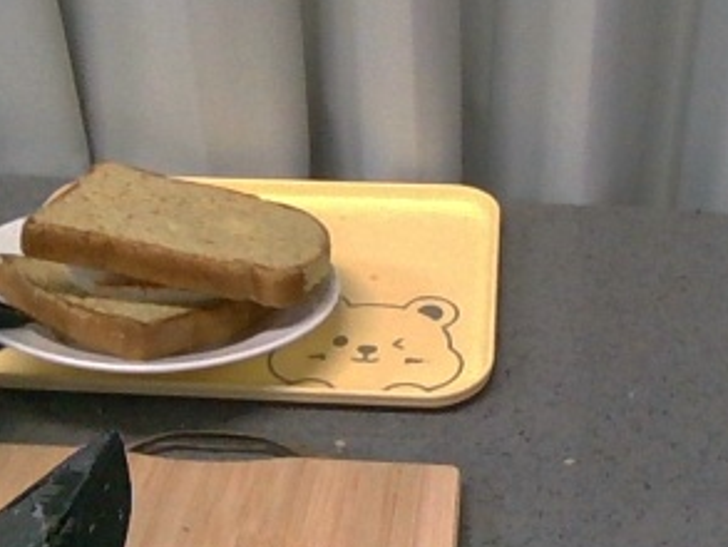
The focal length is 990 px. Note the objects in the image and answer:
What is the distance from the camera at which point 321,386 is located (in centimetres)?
53.6

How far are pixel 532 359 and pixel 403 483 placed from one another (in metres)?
0.14

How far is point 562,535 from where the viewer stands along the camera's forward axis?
44.3cm

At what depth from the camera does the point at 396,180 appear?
28.48 inches

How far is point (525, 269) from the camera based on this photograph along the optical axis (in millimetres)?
636

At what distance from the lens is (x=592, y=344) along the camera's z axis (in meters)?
0.56

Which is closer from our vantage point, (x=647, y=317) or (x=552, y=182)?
(x=647, y=317)

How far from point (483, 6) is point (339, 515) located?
1.272 feet

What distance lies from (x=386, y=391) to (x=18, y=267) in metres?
0.20

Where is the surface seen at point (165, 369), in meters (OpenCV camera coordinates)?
(-0.096, 0.046, 0.491)

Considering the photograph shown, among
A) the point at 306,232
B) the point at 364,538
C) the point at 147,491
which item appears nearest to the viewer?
the point at 364,538

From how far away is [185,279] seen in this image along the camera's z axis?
511 mm

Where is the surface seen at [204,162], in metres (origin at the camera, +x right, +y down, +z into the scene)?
(-0.114, -0.080, 0.722)

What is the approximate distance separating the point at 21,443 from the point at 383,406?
7.23 inches

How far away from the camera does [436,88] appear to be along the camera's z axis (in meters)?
0.68

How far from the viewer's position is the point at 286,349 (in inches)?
22.24

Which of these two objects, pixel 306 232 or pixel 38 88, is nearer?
pixel 306 232

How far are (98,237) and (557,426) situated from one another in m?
0.25

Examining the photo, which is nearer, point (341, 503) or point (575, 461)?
point (341, 503)

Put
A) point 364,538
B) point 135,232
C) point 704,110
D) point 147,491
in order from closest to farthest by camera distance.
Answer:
point 364,538 → point 147,491 → point 135,232 → point 704,110

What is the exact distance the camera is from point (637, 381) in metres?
0.53

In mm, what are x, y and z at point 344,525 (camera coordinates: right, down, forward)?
(-8, 108, 429)

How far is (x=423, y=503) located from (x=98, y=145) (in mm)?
438
